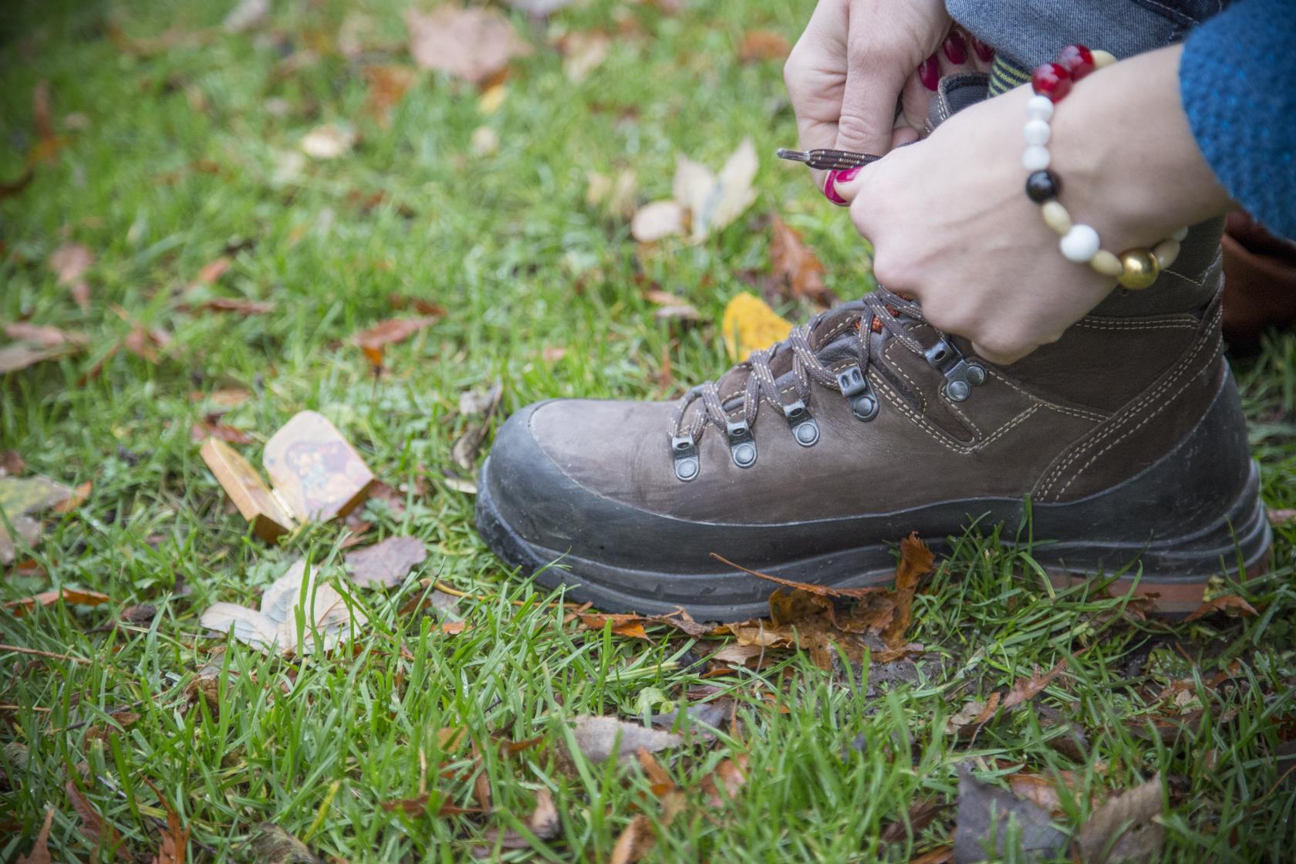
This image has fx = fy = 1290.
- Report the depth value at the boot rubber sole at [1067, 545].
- 48.2cm.
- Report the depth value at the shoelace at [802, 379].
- 47.6cm.
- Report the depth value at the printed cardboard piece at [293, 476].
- 55.7cm.
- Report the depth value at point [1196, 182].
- 35.5cm.
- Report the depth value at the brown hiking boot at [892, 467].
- 46.9cm.
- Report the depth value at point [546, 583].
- 50.1cm.
